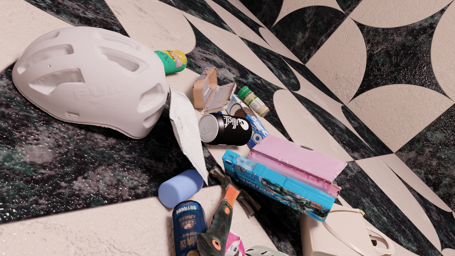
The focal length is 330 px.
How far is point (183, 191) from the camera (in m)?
0.597
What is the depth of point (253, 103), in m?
1.006
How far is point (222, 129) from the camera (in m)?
0.807
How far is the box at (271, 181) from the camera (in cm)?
73.7
